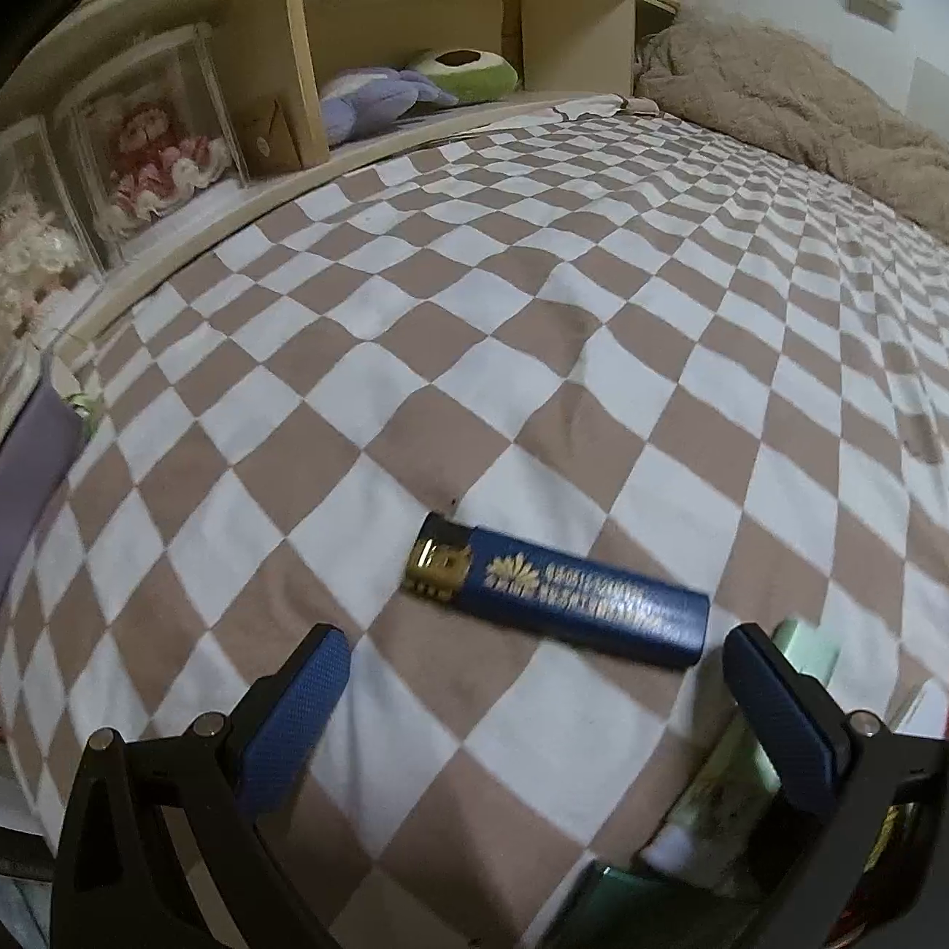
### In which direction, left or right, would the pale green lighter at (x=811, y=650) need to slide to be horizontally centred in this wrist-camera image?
Left

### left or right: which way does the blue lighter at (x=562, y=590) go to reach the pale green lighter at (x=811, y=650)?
Right

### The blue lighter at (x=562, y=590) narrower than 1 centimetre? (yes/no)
No

